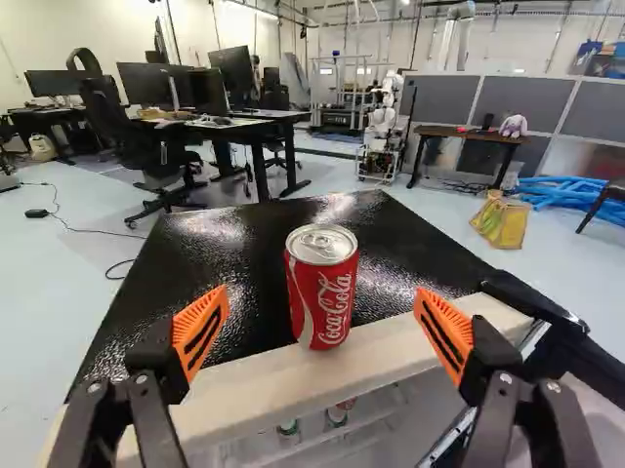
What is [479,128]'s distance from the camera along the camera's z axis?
2715 mm

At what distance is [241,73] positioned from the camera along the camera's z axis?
2.05m

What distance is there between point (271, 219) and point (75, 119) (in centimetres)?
519.5

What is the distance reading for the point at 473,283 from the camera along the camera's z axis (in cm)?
29.2

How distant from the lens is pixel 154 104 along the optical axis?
2194 millimetres

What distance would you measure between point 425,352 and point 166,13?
7164 mm

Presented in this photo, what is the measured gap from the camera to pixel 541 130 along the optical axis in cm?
251.5

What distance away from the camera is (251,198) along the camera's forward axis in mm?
2532

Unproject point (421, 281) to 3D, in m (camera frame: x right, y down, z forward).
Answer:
(0.127, 0.047, 0.298)

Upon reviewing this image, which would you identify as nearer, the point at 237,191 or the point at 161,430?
the point at 161,430

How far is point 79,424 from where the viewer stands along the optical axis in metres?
0.08

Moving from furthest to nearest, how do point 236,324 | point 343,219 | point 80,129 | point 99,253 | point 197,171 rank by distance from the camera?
point 80,129
point 197,171
point 99,253
point 343,219
point 236,324

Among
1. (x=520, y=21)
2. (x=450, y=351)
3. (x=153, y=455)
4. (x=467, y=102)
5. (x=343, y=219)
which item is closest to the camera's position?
(x=153, y=455)

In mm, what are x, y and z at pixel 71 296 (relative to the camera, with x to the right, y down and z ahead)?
(-1402, 292, 1267)

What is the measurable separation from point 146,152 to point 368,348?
205.5cm

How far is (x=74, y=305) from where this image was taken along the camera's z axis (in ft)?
3.99

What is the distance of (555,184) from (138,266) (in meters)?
3.67

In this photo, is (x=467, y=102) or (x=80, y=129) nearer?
(x=467, y=102)

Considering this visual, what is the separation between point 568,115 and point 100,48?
276.20 inches

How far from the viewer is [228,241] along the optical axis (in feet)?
1.25

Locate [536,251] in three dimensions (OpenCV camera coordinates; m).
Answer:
(1.643, 0.048, 1.759)

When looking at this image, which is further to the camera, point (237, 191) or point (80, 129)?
point (80, 129)

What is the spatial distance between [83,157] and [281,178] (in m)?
3.73
